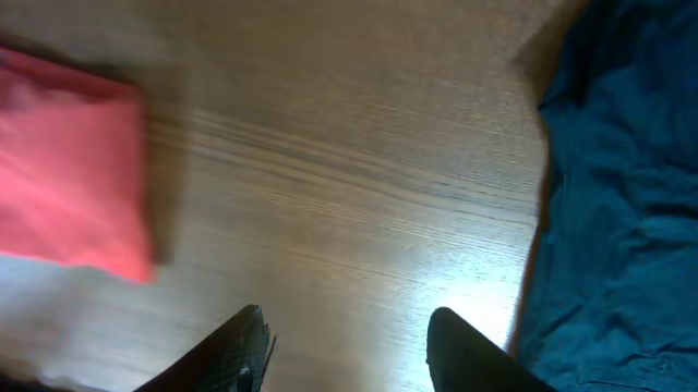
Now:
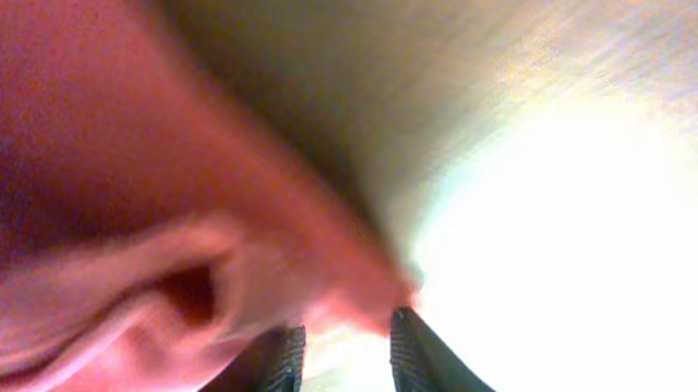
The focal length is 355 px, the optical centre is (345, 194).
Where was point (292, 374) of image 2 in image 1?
on the gripper
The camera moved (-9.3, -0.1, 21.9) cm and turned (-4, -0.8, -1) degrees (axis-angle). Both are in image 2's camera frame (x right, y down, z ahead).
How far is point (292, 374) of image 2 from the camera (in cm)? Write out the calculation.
Match in image 1: it moves with the camera, so can't triangulate
Depth by eye ≈ 8.2 cm
